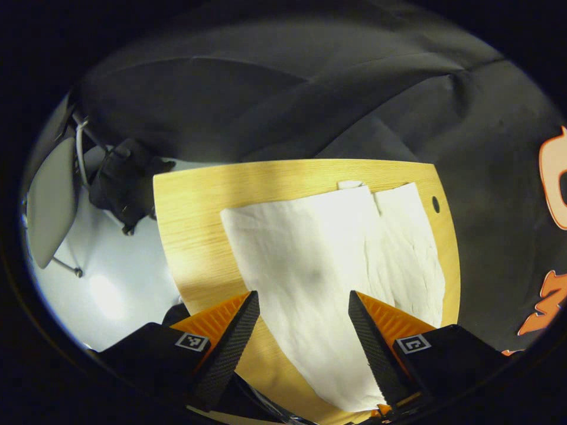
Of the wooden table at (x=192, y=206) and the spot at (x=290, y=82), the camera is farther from the spot at (x=290, y=82).
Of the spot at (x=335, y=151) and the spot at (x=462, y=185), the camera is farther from the spot at (x=335, y=151).
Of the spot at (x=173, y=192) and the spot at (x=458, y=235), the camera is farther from the spot at (x=458, y=235).
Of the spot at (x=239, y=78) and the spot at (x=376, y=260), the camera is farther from the spot at (x=239, y=78).
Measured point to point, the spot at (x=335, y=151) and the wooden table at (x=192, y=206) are 24.8 inches apart.
